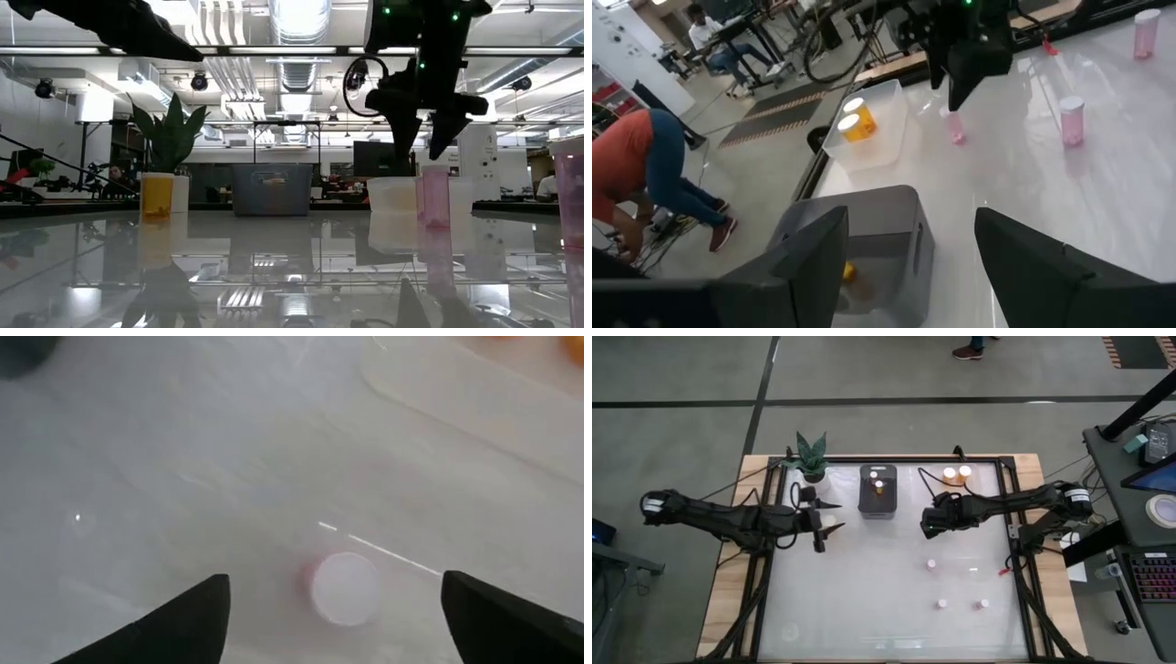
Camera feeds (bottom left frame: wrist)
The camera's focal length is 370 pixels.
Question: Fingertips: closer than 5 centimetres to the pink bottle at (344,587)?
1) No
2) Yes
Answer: 2

